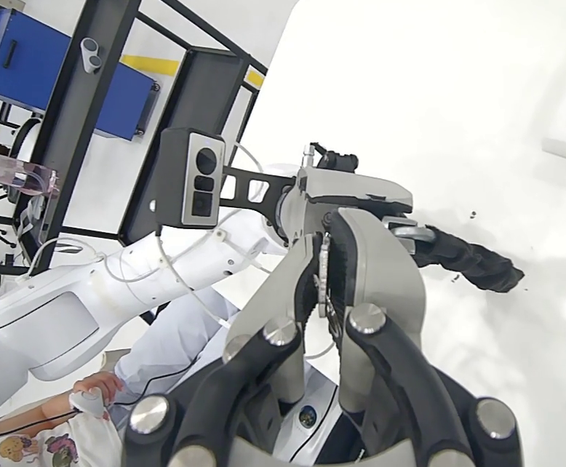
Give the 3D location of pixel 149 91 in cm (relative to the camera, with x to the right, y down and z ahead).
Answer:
(-84.7, -89.2, 228.5)

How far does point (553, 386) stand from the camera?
0.322 metres

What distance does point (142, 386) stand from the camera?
0.859 metres

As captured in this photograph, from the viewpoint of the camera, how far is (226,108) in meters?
1.156

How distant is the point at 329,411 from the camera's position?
74.2cm

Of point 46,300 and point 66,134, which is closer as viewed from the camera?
point 46,300

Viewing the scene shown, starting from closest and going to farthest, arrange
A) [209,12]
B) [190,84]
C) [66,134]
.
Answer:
[66,134] < [190,84] < [209,12]

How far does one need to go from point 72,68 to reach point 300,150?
2.884 feet

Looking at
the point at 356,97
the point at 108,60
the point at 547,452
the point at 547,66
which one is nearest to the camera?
the point at 547,452

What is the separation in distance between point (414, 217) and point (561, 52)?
0.898 feet

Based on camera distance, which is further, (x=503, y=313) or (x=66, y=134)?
(x=66, y=134)

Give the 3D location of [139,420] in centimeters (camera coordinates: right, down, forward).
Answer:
(-3.1, 3.9, 7.6)

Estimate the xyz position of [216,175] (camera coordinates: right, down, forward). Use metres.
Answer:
(-0.055, -0.046, 0.289)

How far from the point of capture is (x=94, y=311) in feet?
1.333

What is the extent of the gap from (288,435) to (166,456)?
2.790ft

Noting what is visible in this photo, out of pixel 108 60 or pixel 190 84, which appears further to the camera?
pixel 190 84

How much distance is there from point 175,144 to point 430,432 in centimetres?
26.2

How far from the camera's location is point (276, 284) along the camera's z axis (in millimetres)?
106

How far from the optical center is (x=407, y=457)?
0.196ft

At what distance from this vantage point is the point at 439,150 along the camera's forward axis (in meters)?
0.450

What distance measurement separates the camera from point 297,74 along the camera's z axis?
0.652 metres

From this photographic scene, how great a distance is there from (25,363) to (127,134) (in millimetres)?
2110

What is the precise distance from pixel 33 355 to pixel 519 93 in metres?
0.646
